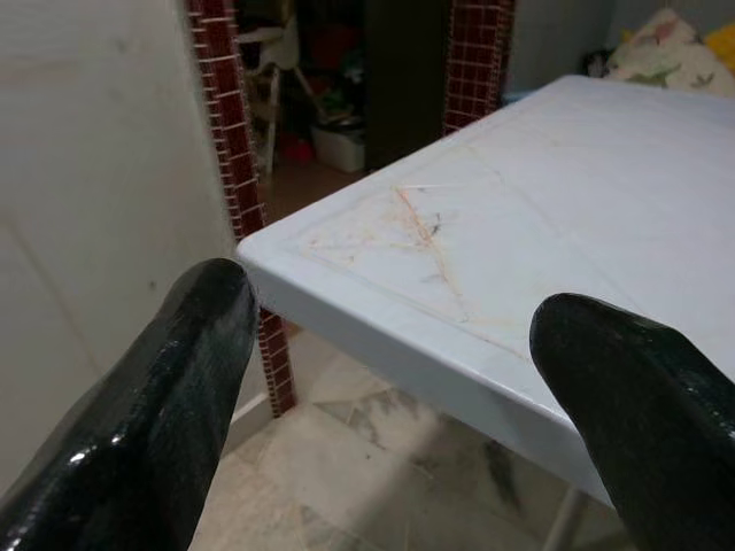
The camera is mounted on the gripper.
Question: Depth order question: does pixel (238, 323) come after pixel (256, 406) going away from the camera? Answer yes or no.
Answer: no

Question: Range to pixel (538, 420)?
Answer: 23.4 cm

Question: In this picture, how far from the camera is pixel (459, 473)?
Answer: 93.7 cm

